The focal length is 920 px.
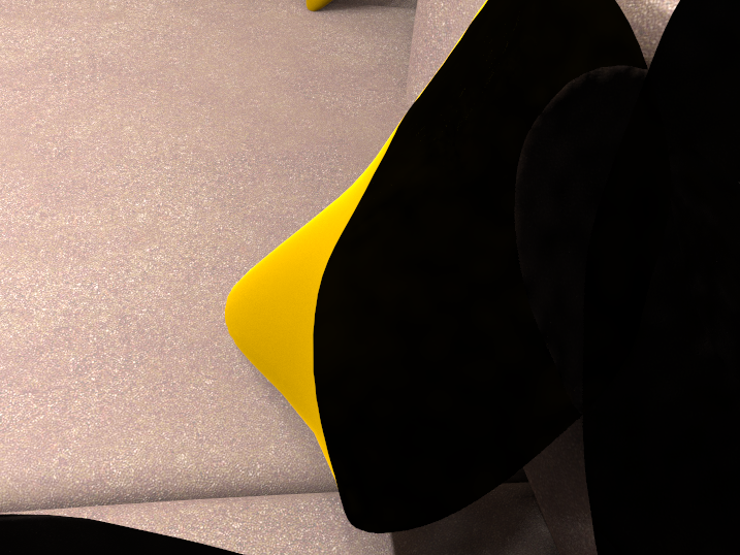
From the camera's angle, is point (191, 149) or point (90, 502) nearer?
point (90, 502)

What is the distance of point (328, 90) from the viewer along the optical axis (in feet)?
4.63

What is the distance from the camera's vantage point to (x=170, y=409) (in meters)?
0.95

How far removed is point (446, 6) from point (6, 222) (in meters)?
0.73

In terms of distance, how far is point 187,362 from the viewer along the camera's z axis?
0.99 m

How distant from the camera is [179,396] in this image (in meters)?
0.96

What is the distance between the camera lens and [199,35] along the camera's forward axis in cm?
144

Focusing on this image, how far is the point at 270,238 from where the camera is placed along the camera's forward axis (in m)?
1.14

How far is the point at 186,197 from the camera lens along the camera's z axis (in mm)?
1152

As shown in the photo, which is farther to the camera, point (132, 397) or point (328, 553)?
point (132, 397)

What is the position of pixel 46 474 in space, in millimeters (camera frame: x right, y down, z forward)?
(-315, 192, 884)

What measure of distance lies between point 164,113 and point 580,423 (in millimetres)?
719

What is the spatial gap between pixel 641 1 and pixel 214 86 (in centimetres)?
66

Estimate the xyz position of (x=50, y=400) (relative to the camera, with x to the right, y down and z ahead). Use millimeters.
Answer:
(-328, 126, 930)

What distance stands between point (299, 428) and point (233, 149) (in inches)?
17.3

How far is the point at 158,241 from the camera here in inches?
43.1

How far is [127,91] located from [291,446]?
60 centimetres

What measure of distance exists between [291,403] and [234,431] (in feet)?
0.22

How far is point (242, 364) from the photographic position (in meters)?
1.01

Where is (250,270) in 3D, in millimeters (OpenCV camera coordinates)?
(-139, -8, 1059)

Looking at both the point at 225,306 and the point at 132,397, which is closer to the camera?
the point at 132,397

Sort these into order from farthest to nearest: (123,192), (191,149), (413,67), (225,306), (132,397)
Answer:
(413,67) → (191,149) → (123,192) → (225,306) → (132,397)

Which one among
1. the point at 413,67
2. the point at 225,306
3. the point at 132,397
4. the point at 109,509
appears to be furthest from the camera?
the point at 413,67
